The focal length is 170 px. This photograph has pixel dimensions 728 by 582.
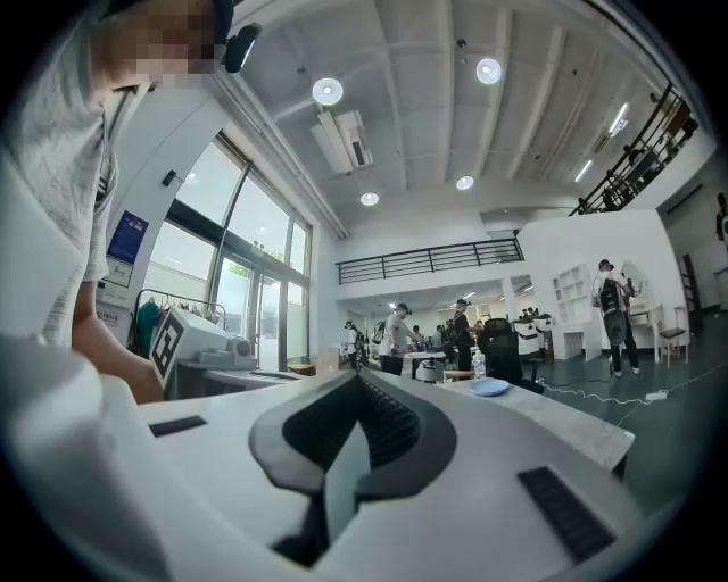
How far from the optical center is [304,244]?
185.30 inches

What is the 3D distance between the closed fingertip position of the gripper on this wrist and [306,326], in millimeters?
4419

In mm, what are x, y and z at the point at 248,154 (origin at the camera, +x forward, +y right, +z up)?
(2470, -2204, 2566)

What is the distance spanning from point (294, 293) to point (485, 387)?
3967 mm

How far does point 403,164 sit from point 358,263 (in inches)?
130.44

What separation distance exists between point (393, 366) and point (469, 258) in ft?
13.156

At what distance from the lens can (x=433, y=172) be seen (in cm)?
471.0

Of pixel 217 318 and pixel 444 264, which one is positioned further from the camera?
pixel 444 264

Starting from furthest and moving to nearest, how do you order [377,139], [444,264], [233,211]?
[444,264], [377,139], [233,211]

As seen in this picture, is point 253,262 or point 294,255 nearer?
point 253,262

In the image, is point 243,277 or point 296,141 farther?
point 296,141

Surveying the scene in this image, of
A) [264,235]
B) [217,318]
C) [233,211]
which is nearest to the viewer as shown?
[217,318]

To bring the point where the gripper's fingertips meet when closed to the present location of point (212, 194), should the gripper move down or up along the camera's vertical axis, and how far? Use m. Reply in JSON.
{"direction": "up", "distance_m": 1.510}

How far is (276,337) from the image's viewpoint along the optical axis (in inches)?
123.67

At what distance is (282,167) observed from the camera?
314.6 cm

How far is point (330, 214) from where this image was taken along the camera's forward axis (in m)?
4.788

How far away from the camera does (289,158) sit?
3004mm

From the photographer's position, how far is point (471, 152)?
12.568ft

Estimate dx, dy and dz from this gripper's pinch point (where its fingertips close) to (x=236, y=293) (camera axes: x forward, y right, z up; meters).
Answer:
(2.279, -2.009, -0.071)

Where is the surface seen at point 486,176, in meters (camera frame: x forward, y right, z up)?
(4.530, 4.241, 3.750)

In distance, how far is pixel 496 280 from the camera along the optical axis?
13.830 feet

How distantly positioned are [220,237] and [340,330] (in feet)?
13.377

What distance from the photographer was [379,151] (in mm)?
3960

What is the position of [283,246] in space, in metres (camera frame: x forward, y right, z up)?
(3.726, -1.817, 0.929)

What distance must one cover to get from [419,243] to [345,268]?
2.515m

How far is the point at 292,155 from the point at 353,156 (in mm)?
1459

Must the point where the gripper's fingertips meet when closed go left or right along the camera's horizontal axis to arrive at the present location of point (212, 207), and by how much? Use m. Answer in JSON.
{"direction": "left", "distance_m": 2.346}
